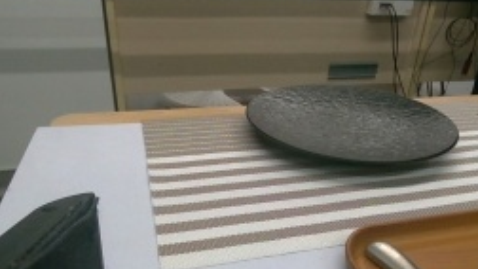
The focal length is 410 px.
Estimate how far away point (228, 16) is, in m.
1.397
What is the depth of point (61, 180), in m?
0.324
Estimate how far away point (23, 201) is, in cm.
29.6
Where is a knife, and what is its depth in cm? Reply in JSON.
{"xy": [389, 260], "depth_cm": 24.3}
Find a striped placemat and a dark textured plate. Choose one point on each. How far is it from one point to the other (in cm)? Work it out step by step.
Striped placemat: at (253, 201), depth: about 30.7 cm
Dark textured plate: at (359, 124), depth: about 43.8 cm
Difference across the image: about 13.8 cm
Depth difference = 43.8 - 30.7 = 13.1 cm
Distance = sqrt(difference across the image^2 + depth difference^2) = sqrt(13.8^2 + 13.1^2) = 19.0 cm
